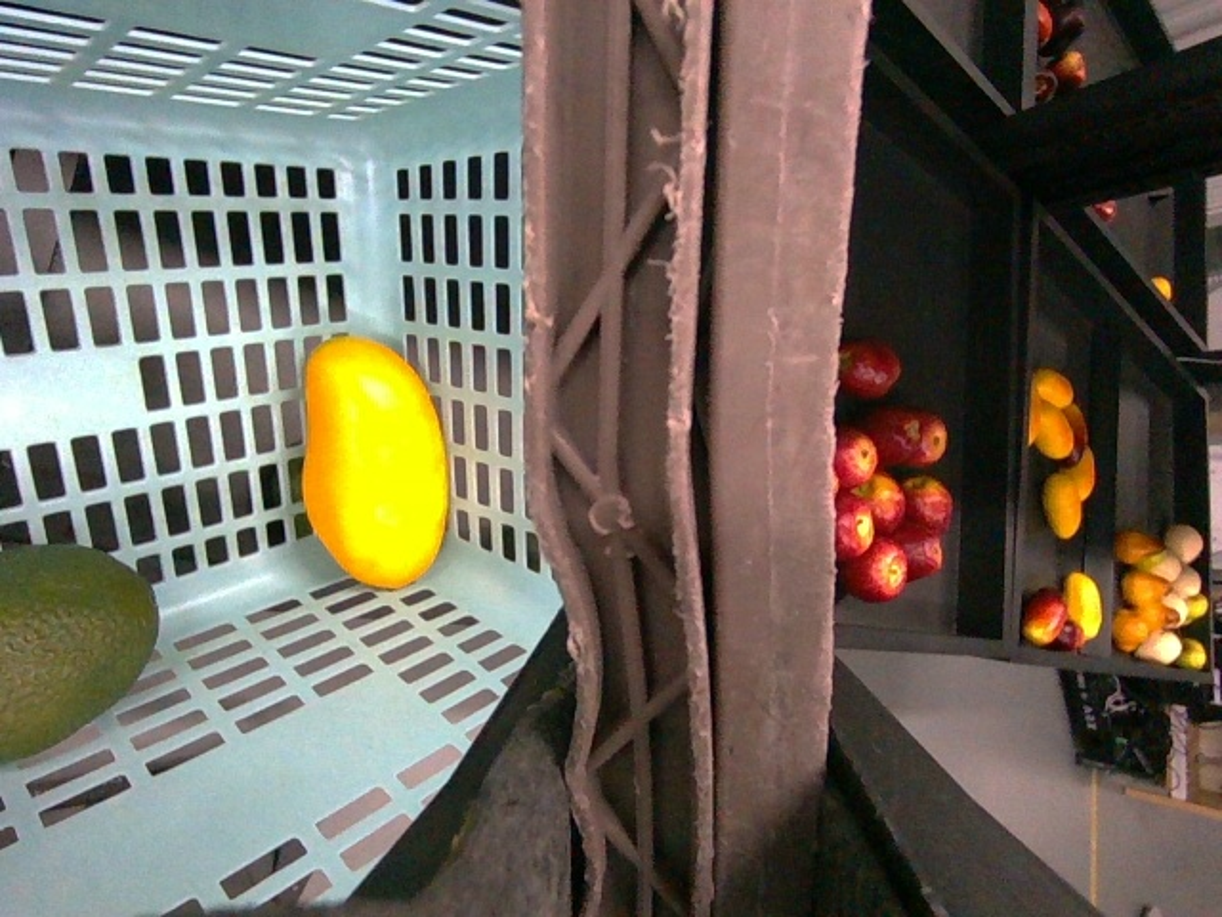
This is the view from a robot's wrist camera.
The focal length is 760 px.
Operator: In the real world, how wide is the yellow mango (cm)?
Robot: Somewhere near 5.9cm.
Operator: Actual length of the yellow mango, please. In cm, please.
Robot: It's 10.5cm long.
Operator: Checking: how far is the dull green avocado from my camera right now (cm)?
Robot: That's 22.9cm.
